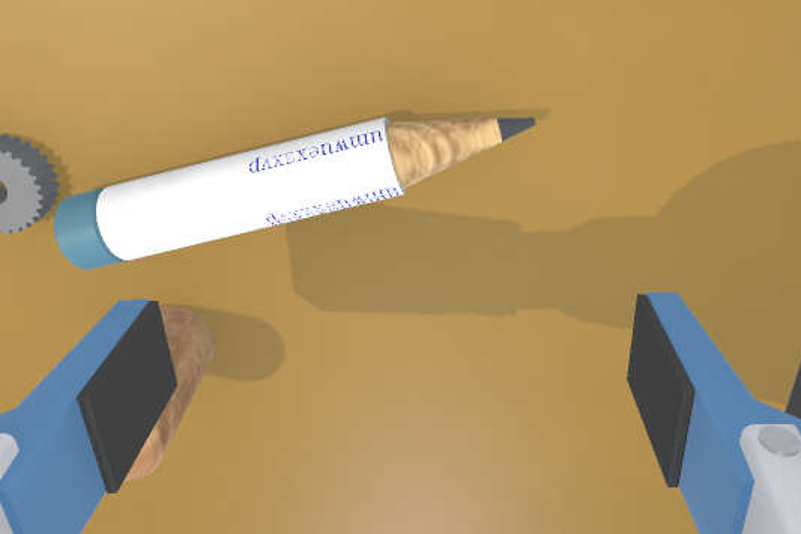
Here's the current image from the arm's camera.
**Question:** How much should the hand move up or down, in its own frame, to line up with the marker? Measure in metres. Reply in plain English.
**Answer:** Looks like 0.017 metres up.

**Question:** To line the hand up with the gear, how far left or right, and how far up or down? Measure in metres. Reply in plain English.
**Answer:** Move the gripper 0.089 metres left and 0.015 metres up.

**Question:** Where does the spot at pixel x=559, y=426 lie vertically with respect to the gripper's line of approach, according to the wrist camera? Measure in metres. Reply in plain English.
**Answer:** Offset is 0.068 metres down.

